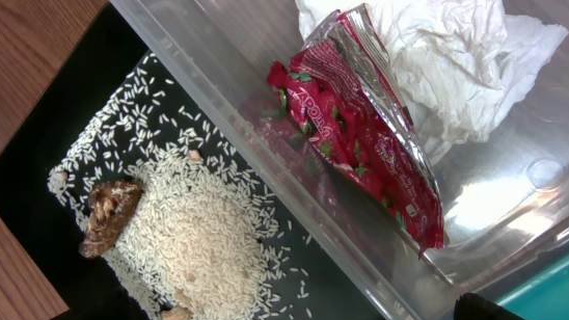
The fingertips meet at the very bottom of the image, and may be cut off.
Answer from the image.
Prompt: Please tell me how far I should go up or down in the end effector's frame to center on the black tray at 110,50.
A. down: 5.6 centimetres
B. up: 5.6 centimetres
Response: B.

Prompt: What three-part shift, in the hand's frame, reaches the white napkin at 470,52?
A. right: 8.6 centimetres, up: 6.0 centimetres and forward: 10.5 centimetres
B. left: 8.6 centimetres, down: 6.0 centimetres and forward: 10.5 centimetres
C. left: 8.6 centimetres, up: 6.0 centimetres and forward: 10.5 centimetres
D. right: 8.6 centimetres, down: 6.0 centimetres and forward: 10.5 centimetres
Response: A.

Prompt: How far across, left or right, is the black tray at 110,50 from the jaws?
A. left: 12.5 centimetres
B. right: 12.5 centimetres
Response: A.

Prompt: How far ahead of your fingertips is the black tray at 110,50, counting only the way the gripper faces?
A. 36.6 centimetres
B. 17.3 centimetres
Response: B.

